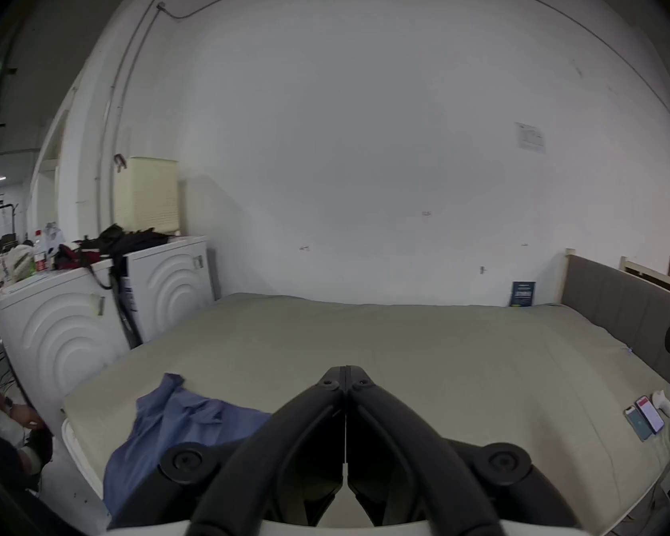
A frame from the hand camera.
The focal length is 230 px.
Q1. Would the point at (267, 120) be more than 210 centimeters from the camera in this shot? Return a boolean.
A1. false

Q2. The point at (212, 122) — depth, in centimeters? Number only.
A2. 117.0

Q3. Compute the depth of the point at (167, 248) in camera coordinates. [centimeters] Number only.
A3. 92.0

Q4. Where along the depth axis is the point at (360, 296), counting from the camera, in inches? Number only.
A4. 49.0

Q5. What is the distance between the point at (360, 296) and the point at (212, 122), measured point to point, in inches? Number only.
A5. 58.2

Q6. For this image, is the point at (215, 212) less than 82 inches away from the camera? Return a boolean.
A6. true

